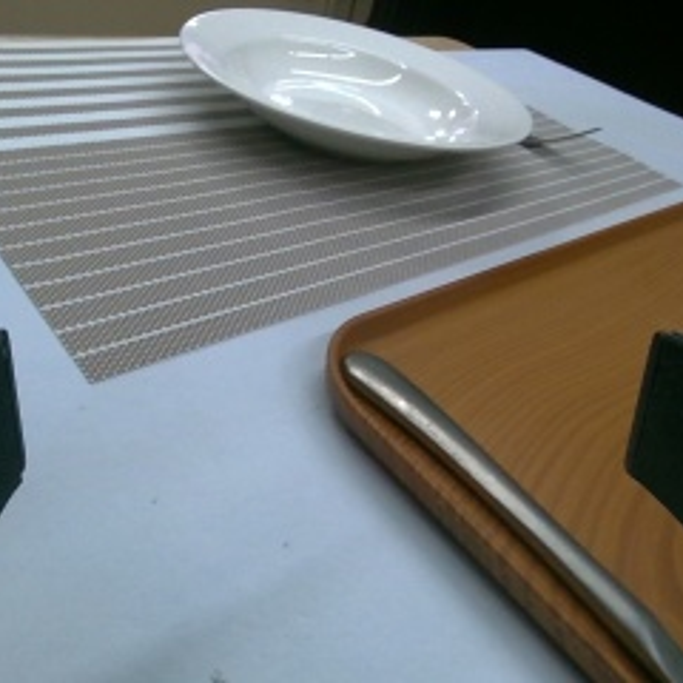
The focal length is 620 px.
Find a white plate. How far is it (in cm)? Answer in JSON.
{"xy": [354, 89], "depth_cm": 42.5}
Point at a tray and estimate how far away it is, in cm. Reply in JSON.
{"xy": [522, 342], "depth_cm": 24.1}
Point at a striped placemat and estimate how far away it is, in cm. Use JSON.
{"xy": [180, 229], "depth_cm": 26.3}
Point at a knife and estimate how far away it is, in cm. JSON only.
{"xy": [374, 377], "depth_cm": 19.7}
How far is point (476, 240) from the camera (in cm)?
31.0
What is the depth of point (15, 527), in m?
0.149
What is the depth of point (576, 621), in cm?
14.7
